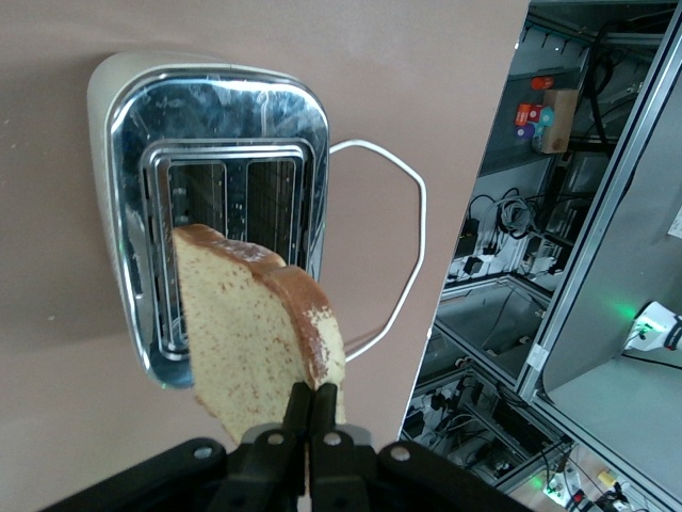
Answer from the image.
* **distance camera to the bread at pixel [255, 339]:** 17.4 cm
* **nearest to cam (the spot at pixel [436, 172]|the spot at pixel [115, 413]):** The spot at pixel [115, 413]
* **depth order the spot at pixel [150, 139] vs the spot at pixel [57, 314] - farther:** The spot at pixel [57, 314]
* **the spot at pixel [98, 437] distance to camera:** 51.3 cm
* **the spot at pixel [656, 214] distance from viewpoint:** 119.5 cm
